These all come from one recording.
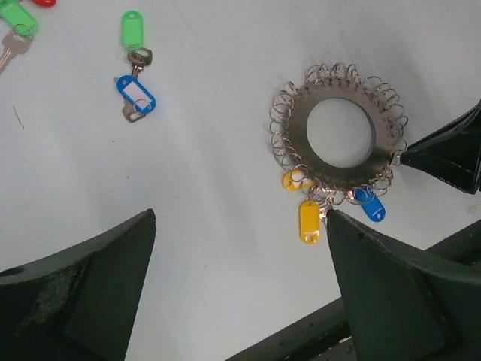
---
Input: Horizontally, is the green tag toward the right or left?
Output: Left.
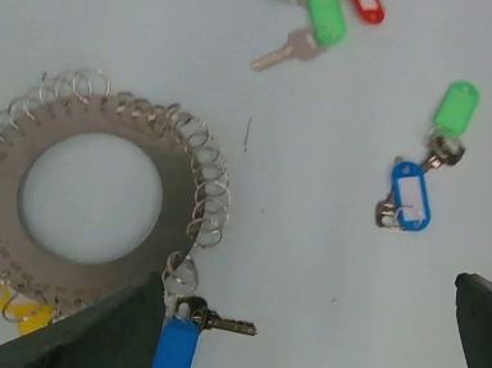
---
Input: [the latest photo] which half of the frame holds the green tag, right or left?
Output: Right.
